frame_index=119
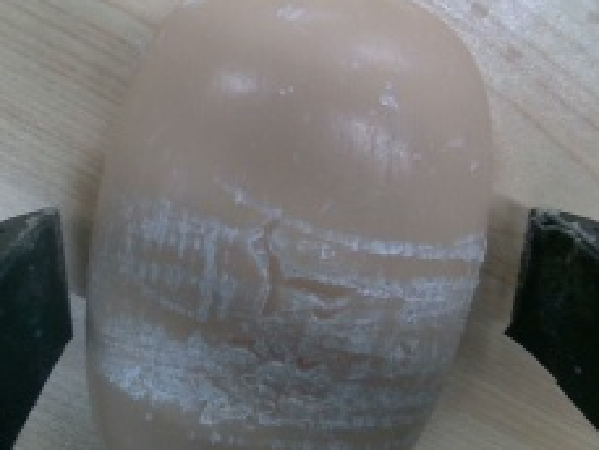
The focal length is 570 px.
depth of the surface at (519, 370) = 11.3 cm
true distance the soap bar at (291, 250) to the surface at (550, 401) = 7.4 cm
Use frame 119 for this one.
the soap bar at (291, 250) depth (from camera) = 7.3 cm
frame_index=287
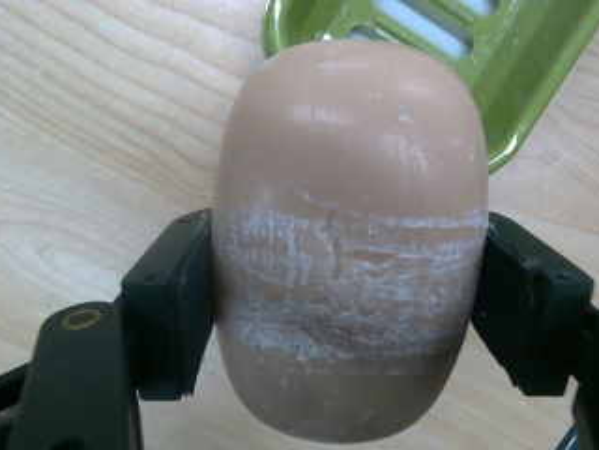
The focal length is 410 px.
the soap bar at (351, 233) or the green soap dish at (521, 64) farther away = The green soap dish
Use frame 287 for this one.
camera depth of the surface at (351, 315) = 7.4 cm
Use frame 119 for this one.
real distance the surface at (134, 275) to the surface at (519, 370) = 7.8 cm
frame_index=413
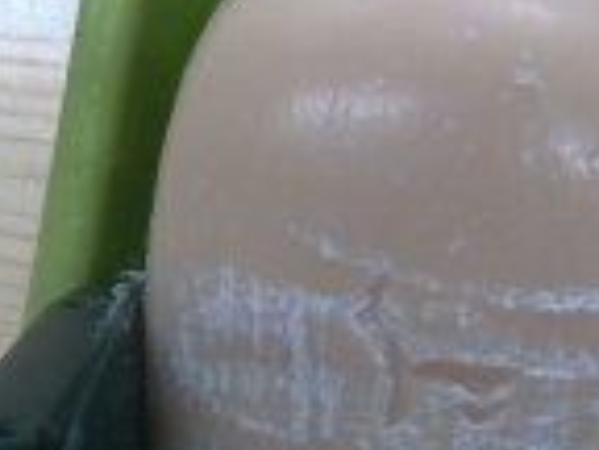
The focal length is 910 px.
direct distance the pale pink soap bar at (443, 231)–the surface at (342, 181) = 0.9 cm
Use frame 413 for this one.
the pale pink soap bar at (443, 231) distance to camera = 7.0 cm
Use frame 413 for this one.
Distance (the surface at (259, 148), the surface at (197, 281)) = 1.3 cm
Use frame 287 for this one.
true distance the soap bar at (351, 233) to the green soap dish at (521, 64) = 10.5 cm
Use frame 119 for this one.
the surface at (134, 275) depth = 7.5 cm
